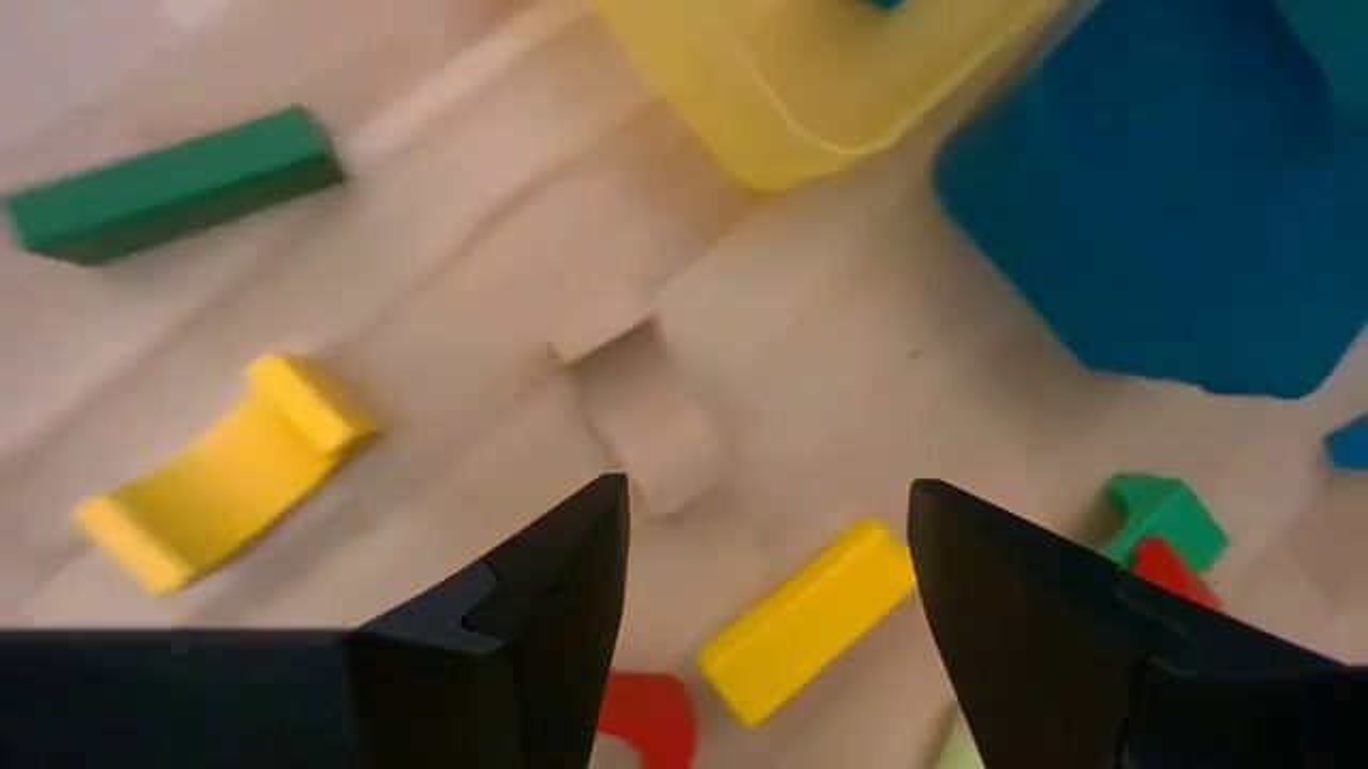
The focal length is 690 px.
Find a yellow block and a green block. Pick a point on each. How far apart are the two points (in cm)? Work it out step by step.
Yellow block: at (772, 652), depth: about 21.6 cm
Green block: at (135, 203), depth: about 17.3 cm
Difference in the image plane: about 21.0 cm
Depth difference = 21.6 - 17.3 = 4.3 cm
Straight-line distance = sqrt(difference in the image plane^2 + depth difference^2) = sqrt(21.0^2 + 4.3^2) = 21.4 cm
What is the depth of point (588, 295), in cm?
22.0
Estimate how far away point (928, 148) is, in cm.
24.6
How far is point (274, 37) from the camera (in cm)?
20.1
